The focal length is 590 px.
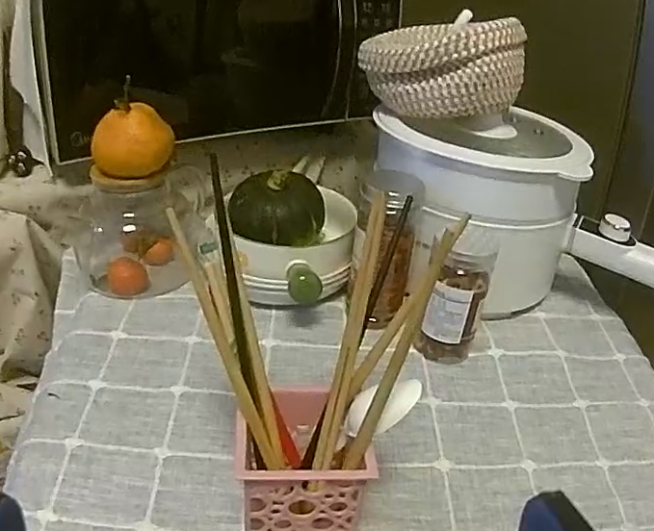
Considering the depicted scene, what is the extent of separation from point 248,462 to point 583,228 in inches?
17.15

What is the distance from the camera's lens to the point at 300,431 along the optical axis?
369 mm

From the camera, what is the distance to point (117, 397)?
464 millimetres

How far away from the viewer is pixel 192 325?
0.56 meters

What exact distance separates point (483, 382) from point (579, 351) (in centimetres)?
12.7

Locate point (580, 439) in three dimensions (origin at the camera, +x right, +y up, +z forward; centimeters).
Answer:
(22.3, -14.4, 46.5)

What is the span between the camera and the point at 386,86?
1.871 feet

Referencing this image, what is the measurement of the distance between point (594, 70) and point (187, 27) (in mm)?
508

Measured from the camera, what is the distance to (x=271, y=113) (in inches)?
27.76

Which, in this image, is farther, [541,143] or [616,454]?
[541,143]

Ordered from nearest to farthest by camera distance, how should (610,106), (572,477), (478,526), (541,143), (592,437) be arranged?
1. (478,526)
2. (572,477)
3. (592,437)
4. (541,143)
5. (610,106)

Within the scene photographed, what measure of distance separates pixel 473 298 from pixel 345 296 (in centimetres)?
16.1

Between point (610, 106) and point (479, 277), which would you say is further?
point (610, 106)

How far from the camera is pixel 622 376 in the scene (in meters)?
0.54

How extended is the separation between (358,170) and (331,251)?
31.4 cm

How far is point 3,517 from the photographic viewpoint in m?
0.09

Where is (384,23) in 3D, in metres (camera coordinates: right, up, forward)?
(0.079, 0.314, 0.721)

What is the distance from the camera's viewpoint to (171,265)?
25.29 inches

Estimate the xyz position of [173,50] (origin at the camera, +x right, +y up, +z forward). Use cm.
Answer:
(-16.2, 23.9, 60.5)

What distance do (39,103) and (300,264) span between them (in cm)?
33.7

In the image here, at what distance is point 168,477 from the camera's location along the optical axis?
39.9cm

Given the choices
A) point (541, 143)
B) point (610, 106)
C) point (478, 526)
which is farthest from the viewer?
point (610, 106)
